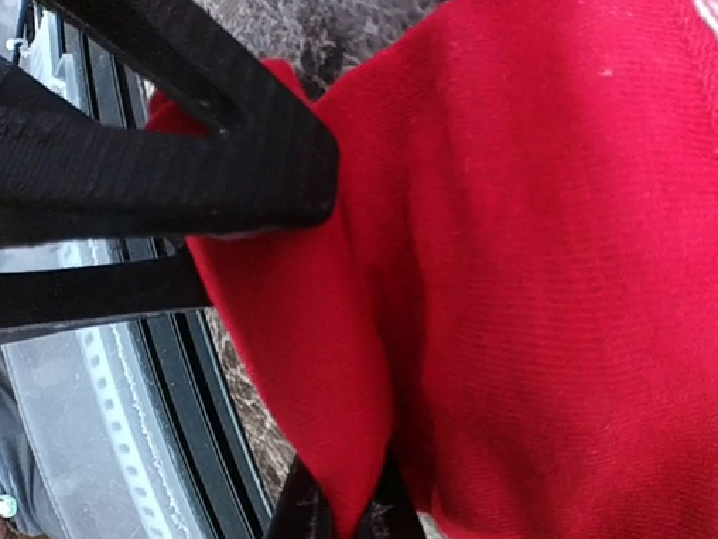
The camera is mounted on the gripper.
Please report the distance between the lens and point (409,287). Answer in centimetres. 7.1 cm
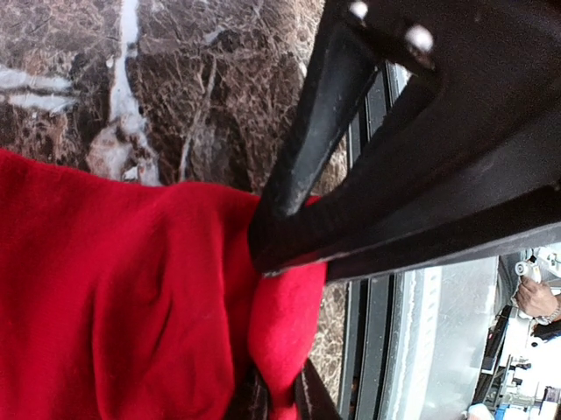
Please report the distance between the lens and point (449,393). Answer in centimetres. 27.7 cm
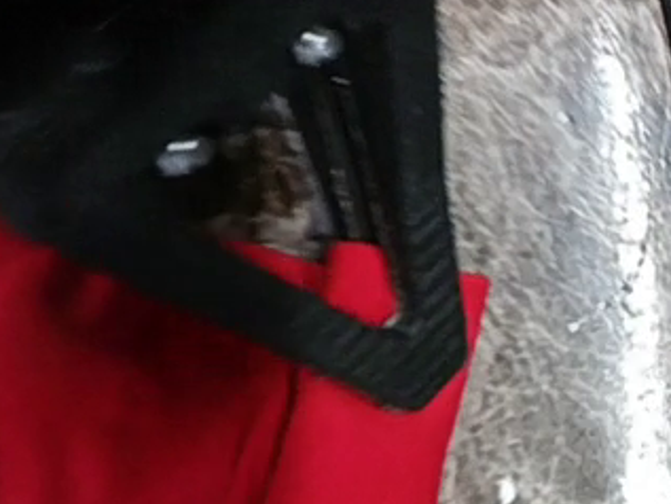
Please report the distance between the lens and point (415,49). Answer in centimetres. 9.7 cm
